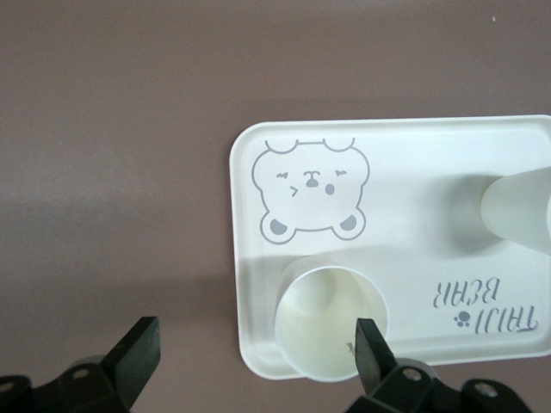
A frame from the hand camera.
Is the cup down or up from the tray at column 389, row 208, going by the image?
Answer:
down
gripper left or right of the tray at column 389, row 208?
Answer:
left
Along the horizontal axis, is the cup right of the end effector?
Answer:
yes
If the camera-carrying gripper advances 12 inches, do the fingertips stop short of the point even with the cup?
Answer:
no
